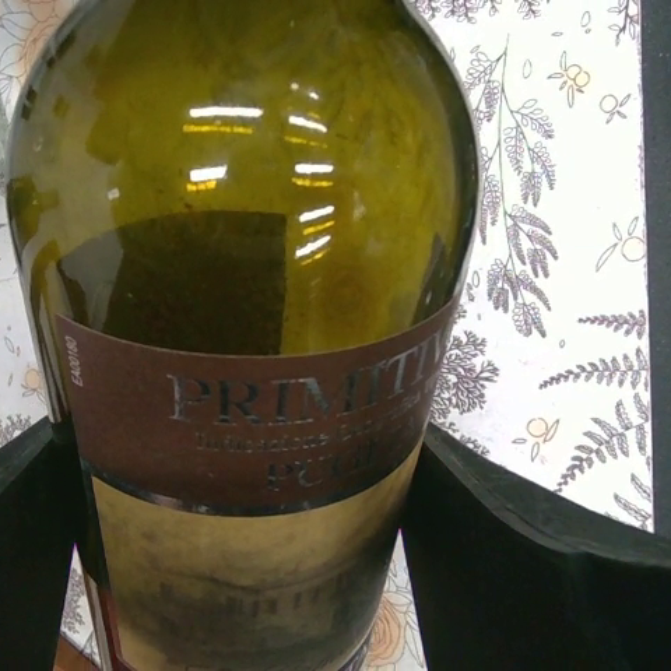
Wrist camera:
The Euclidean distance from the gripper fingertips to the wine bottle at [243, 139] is 0.087 metres.
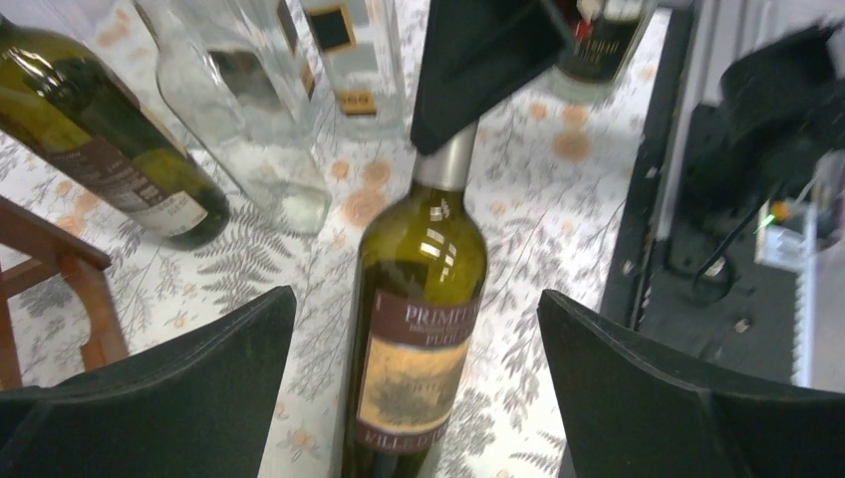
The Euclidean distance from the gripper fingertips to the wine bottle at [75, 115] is 0.268 metres.
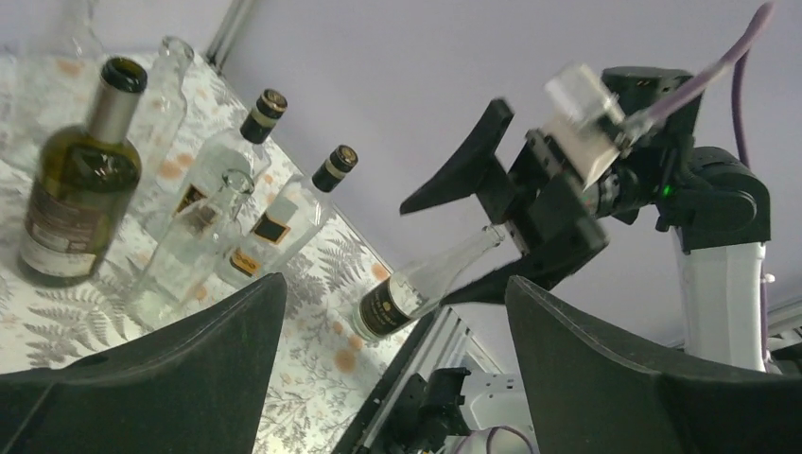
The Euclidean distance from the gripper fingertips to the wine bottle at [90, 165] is 0.327 metres.
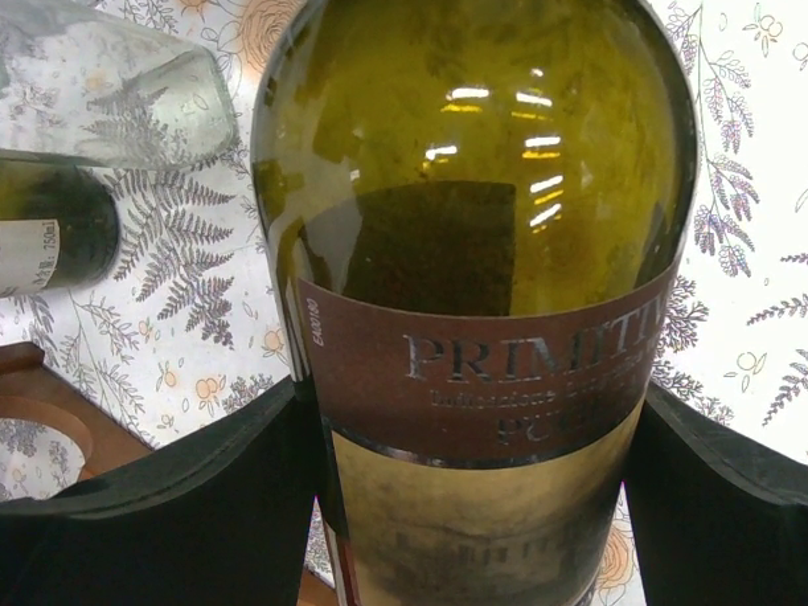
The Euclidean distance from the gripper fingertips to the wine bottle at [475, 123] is 0.091 metres.
